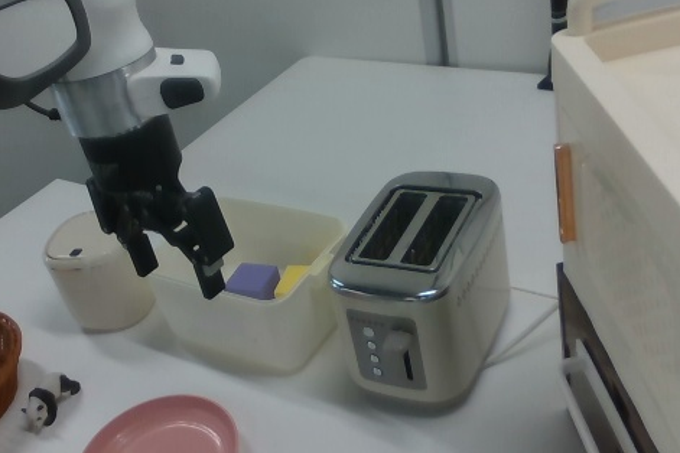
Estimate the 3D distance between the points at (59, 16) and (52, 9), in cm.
0.8
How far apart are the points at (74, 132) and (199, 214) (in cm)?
11.6
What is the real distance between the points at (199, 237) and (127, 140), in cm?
9.5
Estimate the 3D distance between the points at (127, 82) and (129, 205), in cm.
12.6
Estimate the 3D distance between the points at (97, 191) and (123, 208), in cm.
4.4
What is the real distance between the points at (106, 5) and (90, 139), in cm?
12.0
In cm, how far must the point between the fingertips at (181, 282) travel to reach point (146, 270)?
4.4
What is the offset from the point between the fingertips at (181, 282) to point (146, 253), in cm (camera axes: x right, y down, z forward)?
-3.4, -2.5, 2.1
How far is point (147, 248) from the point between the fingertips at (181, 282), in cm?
4.9
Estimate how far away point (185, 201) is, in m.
0.693
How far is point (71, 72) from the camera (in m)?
0.644
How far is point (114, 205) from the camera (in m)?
0.794
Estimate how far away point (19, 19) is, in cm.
57.0
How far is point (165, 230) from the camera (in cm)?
72.3
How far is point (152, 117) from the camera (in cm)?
69.5
